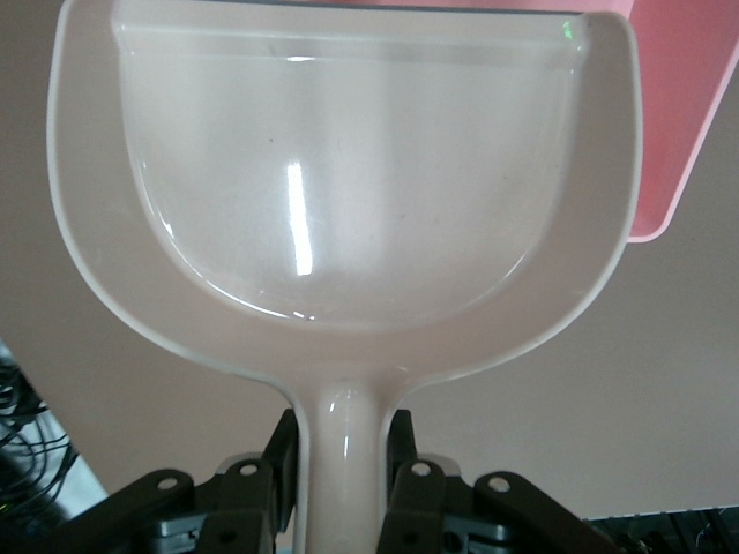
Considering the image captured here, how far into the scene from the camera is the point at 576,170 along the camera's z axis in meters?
0.199

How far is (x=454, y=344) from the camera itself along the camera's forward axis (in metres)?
0.176

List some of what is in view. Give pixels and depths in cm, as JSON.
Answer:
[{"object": "pink bin", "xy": [693, 94], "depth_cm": 23.9}, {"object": "beige dustpan", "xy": [348, 173], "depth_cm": 20.8}]

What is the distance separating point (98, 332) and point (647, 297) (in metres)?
0.535

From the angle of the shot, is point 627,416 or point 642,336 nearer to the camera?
point 642,336

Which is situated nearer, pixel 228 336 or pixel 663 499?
pixel 228 336

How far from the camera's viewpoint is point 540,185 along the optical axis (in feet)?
0.680

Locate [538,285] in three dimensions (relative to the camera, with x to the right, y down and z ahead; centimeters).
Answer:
(7.0, 0.2, 18.9)

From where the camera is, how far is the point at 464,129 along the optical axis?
0.208 m

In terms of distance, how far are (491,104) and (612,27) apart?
2.27 inches

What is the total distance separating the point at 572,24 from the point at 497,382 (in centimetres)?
36.5

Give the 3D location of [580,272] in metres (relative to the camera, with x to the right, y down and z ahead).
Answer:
(0.081, -0.004, 0.175)

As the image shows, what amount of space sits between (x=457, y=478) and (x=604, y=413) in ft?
1.563

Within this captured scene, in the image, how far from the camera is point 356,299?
207 mm

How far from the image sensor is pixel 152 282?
0.175 meters

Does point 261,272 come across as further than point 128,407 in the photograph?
No

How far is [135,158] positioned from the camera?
200 millimetres

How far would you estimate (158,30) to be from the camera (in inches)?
7.87
